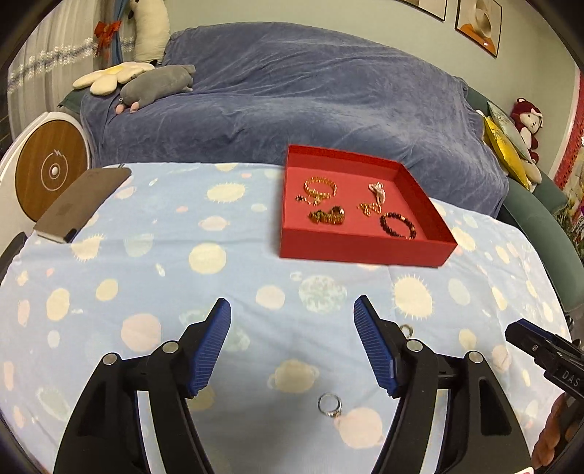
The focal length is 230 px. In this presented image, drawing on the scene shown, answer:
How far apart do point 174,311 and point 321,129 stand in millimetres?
758

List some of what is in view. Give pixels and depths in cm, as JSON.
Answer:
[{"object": "red tray", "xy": [365, 251], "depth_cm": 25.7}, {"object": "spotty tabletop", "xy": [153, 276], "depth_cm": 22.1}]

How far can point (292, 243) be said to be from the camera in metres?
0.249

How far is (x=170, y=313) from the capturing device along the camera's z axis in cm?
19.6

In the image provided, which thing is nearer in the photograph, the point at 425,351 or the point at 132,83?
the point at 425,351

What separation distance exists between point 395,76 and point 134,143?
4.575 feet

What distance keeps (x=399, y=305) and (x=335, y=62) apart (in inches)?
48.65

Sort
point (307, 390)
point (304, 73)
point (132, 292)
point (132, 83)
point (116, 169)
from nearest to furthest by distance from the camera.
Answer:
1. point (307, 390)
2. point (132, 292)
3. point (116, 169)
4. point (132, 83)
5. point (304, 73)

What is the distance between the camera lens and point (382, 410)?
0.154m

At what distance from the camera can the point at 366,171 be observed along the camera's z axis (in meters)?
0.430

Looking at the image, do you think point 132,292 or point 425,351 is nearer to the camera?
point 425,351

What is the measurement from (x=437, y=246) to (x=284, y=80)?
1.091 m

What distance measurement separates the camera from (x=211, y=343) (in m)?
0.083

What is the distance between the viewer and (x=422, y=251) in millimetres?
258

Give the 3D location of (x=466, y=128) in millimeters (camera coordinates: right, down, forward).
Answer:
(1076, -727, 952)

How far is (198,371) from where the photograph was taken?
2.59 inches

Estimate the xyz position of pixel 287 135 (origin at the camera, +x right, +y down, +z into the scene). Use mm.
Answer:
(-21, -396, 747)

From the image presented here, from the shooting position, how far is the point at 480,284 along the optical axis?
27.2cm
